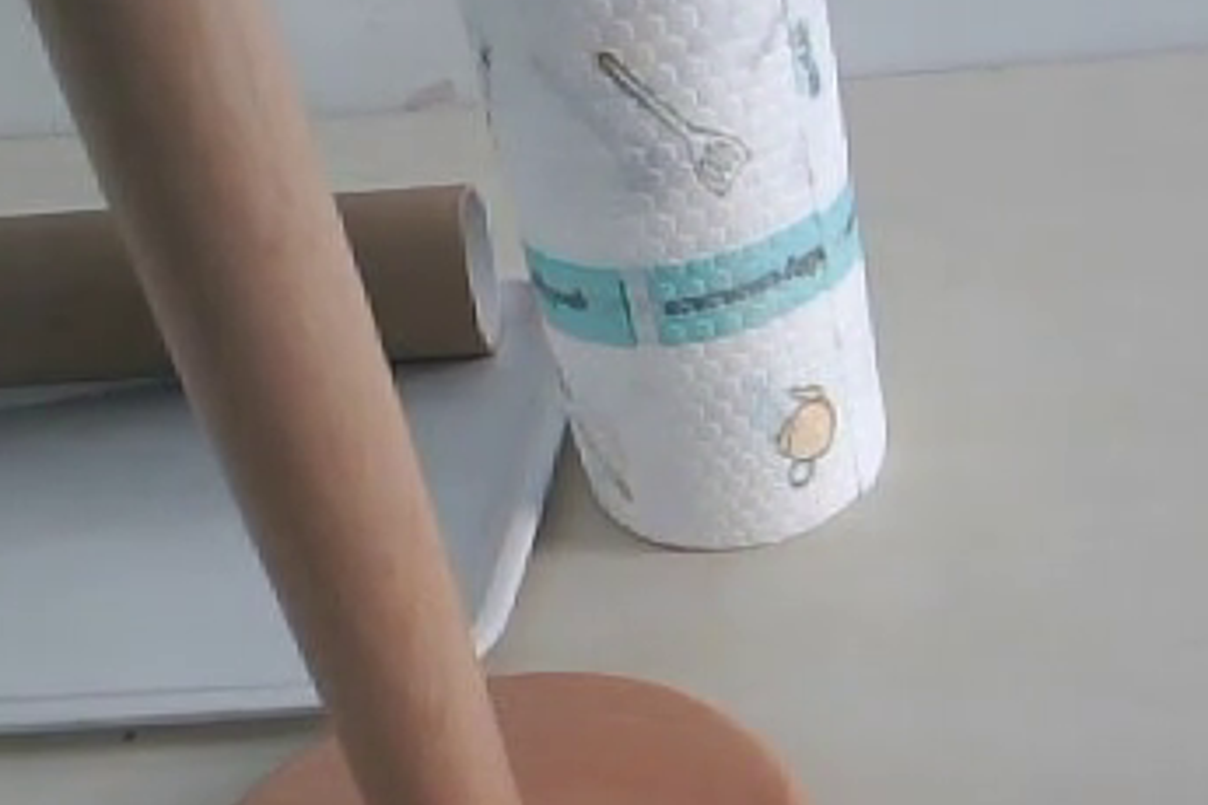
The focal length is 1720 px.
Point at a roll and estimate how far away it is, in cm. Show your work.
Pixel: (677, 166)
Endpoints: (501, 173), (844, 123)
Size in pixels = sqrt((844 - 501)**2 + (173 - 123)**2) = 347 px
Real size ~ 7.9 cm
Depth = focal length * real size / size in pixels = 1720 * 7.9 / 347 = 39.2 cm
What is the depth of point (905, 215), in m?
0.57
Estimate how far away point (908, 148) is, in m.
0.61
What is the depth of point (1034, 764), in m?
0.36
